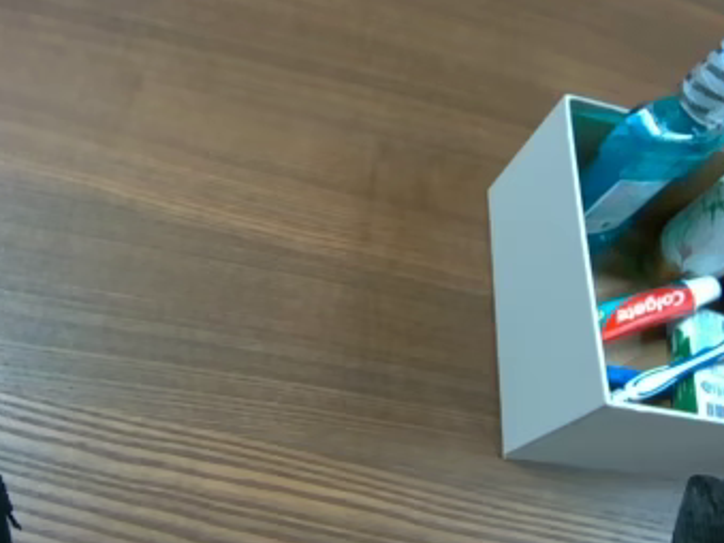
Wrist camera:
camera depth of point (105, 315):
0.363 m.
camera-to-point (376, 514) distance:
0.357 m.
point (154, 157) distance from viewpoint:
0.417 m.
